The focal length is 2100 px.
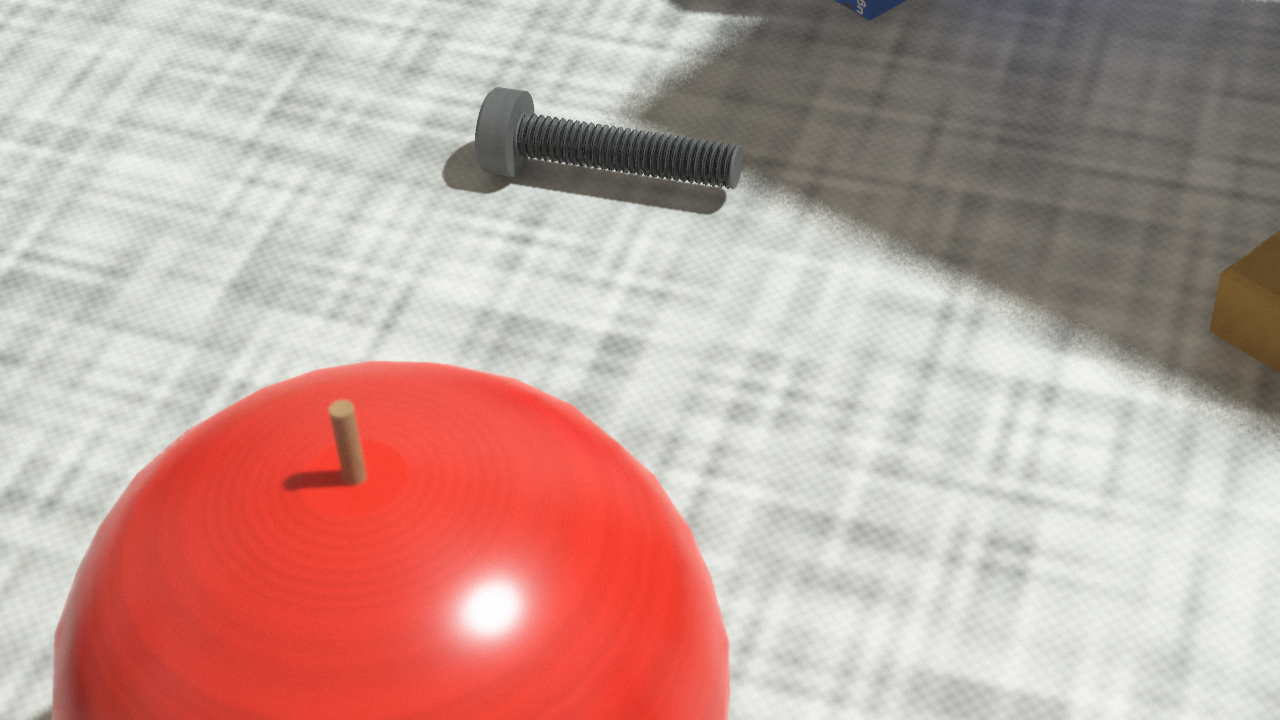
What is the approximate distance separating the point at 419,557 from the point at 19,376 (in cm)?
14.9

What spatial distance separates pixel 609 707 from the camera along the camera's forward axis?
217 mm

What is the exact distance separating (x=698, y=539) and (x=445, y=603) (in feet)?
0.33

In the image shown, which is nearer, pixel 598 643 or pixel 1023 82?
pixel 598 643

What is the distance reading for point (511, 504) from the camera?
0.723 ft

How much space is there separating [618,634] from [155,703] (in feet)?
0.16

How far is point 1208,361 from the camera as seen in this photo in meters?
0.33

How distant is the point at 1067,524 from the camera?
0.31m

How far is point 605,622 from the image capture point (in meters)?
0.22

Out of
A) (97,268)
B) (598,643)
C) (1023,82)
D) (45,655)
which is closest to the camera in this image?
(598,643)

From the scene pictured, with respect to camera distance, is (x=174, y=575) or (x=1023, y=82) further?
(x=1023, y=82)

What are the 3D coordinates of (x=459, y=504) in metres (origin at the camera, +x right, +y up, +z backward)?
(-0.019, -0.015, -0.219)

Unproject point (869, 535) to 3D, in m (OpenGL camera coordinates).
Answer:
(0.034, -0.026, -0.308)

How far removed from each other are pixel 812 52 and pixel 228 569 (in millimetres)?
212

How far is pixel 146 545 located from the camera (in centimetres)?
22.3

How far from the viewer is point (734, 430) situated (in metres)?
0.33

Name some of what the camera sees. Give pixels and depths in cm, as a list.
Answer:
- bolt (592, 145): 36.3 cm

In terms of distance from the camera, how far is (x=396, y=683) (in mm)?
208
